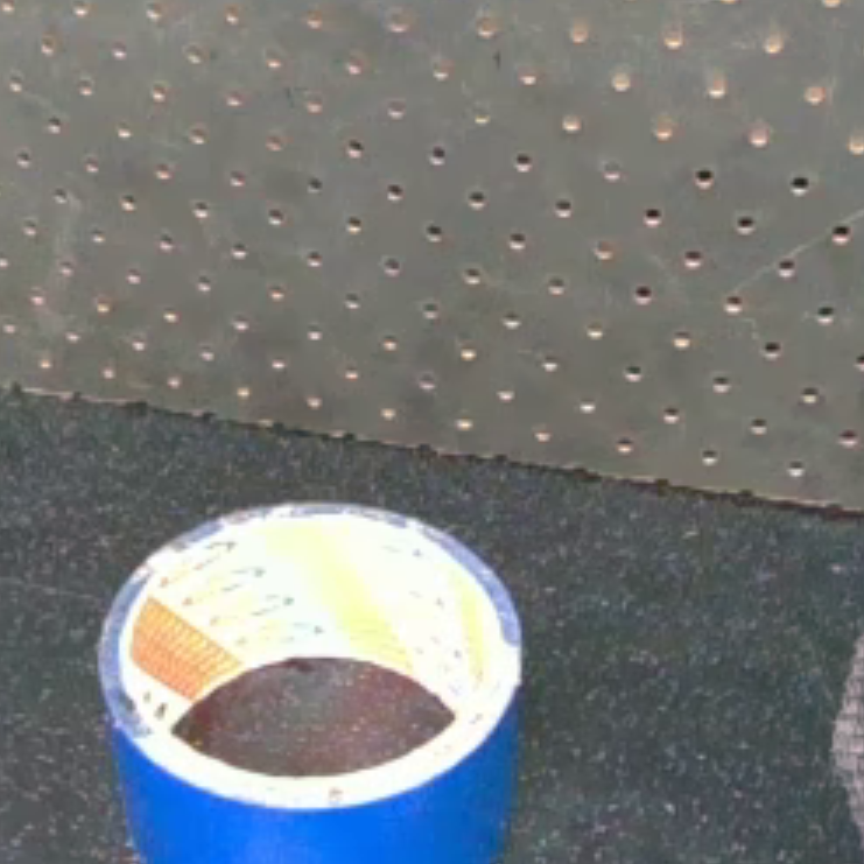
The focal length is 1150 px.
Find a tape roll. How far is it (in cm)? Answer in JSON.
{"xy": [309, 582], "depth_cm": 29.4}
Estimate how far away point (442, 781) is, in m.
0.224
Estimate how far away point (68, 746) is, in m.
0.292
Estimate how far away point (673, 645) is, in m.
0.316
